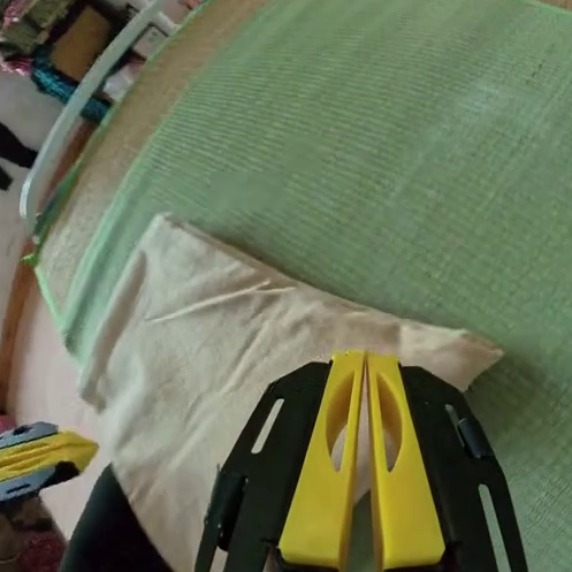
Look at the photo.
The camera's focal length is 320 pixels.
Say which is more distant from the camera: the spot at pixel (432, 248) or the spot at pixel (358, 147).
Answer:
spot at pixel (358, 147)
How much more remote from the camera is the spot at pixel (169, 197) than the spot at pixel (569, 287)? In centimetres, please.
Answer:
28.5
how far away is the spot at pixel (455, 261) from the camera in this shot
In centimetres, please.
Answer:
24.7
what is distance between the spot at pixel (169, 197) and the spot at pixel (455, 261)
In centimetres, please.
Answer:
40.5
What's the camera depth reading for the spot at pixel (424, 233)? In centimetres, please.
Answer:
26.8
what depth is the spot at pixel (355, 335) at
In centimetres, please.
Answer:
25.1
